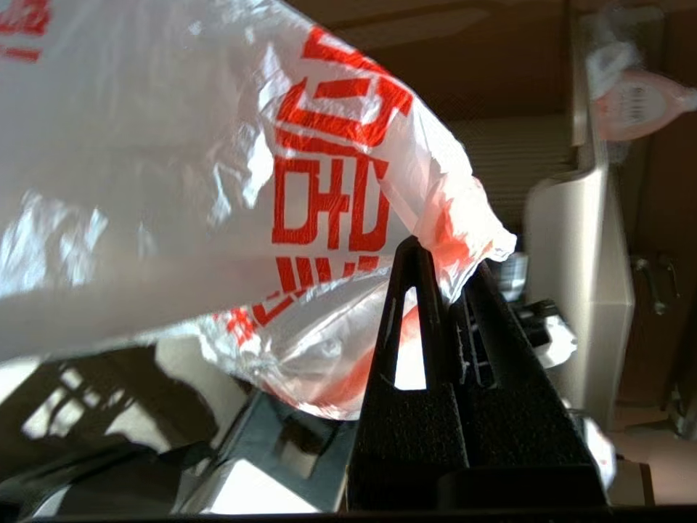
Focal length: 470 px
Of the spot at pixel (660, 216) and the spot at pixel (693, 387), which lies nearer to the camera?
The spot at pixel (660, 216).

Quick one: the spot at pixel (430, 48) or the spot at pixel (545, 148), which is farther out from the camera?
The spot at pixel (430, 48).

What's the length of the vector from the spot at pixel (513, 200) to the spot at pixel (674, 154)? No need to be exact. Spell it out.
Forty-four centimetres.

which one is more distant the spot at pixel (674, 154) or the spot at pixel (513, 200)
The spot at pixel (674, 154).

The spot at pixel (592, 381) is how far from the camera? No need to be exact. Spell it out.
Sixty-seven centimetres.

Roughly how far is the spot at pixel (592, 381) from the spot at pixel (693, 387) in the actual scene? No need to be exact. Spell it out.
Sixty-six centimetres.

